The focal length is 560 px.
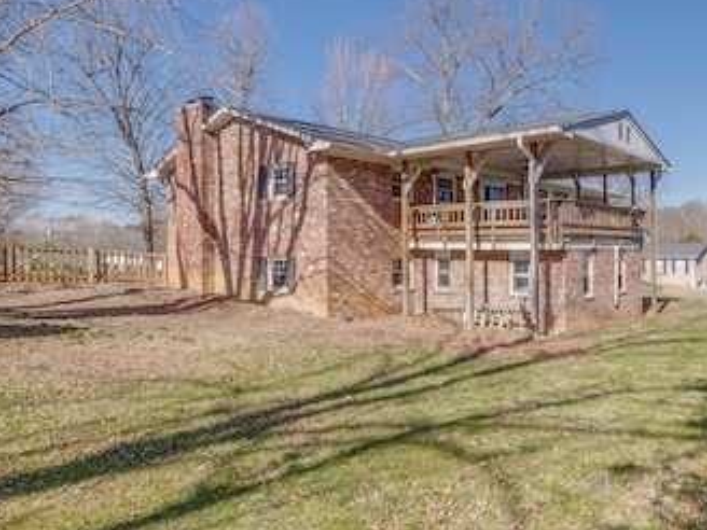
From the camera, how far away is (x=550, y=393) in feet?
29.8

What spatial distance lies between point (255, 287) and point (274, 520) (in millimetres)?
14509

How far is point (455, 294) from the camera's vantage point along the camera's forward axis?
685 inches

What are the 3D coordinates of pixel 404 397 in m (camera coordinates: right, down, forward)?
(0.88, 2.09, 9.09)

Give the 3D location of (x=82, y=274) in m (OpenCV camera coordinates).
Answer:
(-9.49, 0.25, 23.40)

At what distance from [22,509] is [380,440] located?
11.3 ft

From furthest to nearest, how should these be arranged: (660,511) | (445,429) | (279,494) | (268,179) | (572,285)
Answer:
(268,179) → (572,285) → (445,429) → (279,494) → (660,511)

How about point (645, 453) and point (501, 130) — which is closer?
point (645, 453)

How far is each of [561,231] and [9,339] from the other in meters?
12.5

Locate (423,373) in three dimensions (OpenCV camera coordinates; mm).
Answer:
(1411, 2041, 10744)

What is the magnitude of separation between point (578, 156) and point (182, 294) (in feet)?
46.6

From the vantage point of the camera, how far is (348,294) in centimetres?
1745

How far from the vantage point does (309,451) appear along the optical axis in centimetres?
682

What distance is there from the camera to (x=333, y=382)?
32.5 feet

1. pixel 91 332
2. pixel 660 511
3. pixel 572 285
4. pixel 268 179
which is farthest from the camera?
pixel 268 179

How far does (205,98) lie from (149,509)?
17.9 meters

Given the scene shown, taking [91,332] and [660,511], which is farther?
[91,332]

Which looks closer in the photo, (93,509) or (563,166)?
(93,509)

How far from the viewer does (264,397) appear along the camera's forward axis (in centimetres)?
896

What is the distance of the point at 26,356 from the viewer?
10.6m

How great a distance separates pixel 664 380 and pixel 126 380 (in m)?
9.05

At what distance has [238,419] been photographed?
800 centimetres

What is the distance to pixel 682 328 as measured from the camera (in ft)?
51.0
